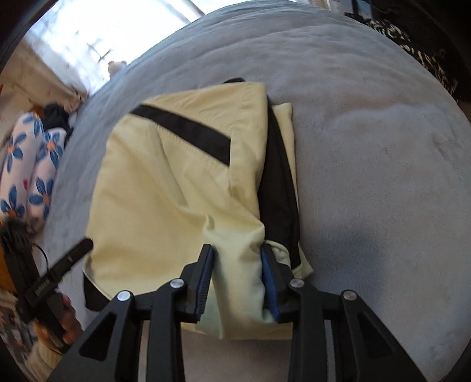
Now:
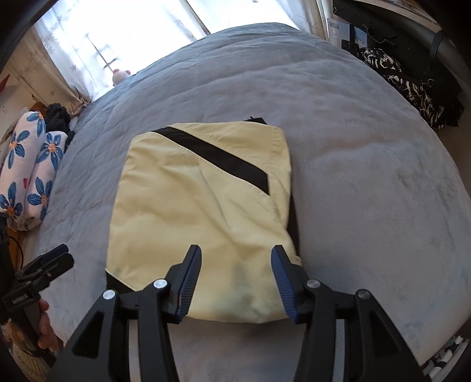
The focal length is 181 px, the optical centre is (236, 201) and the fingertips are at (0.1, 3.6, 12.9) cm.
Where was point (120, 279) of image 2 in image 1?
[96, 283]
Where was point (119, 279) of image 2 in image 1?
[94, 283]
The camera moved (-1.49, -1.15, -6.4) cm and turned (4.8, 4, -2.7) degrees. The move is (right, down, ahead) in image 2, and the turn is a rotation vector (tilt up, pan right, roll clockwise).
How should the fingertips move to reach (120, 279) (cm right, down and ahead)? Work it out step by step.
Same point in image 1: (96, 283)
Lens distortion: too large to triangulate
Depth by eye: about 18.1 cm
Right of the camera: about -14.9 cm
Down from the camera: about 10.0 cm
From the fingertips = (right, down, depth) - fingertips = (-14.9, 10.0, 18.1) - (0.1, 3.6, 12.9) = (-15.0, 6.4, 5.2) cm
Between the fingers? no
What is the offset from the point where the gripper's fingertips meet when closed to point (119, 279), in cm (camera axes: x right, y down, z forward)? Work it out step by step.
Same point in image 1: (94, 283)
Lens distortion: too large to triangulate
Depth by eye: about 18.2 cm
Right of the camera: about -15.2 cm
Down from the camera: about 10.1 cm
From the fingertips = (right, down, depth) - fingertips = (-15.2, 10.1, 18.2) - (0.1, 3.6, 12.9) = (-15.3, 6.5, 5.3) cm
Between the fingers? no
